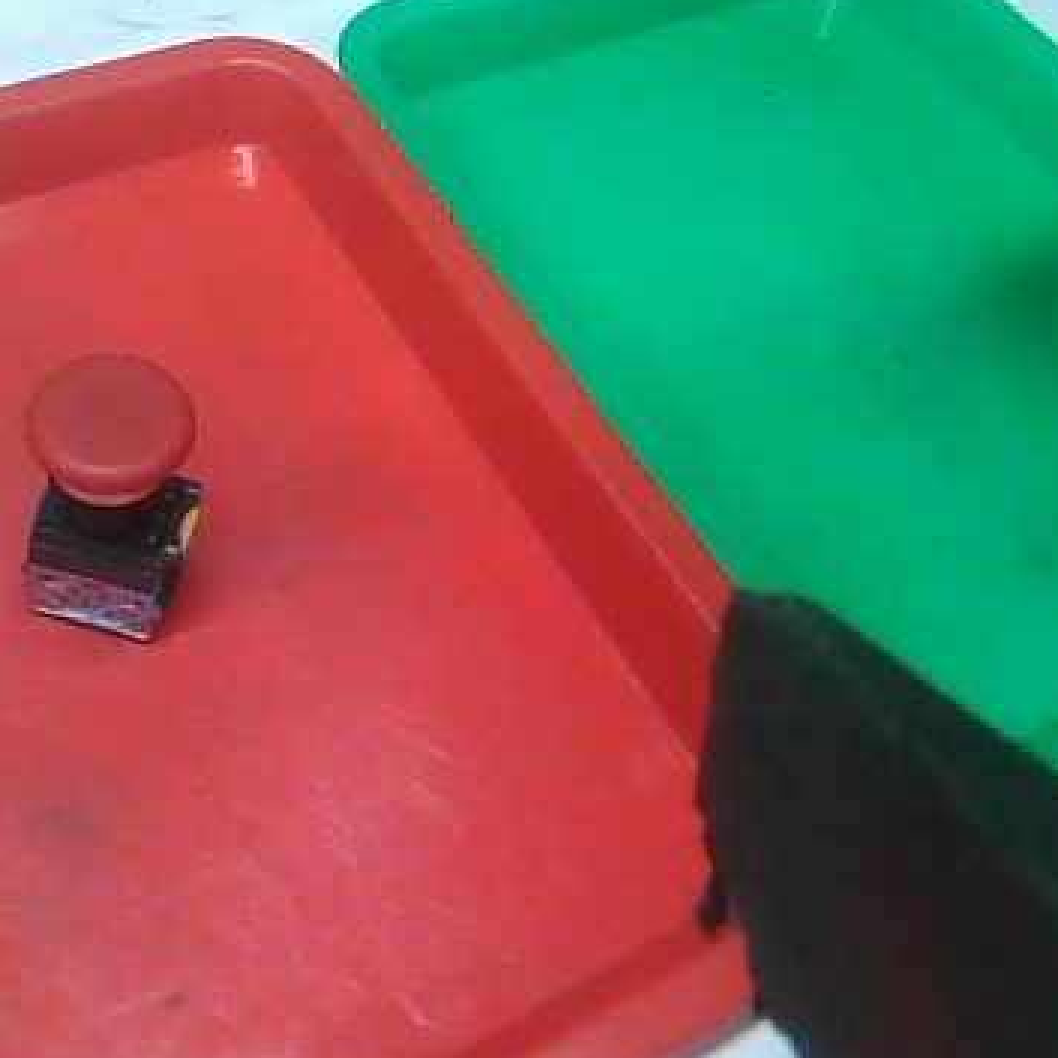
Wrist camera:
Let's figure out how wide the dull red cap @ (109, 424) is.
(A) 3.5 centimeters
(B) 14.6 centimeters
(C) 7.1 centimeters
(A) 3.5 centimeters
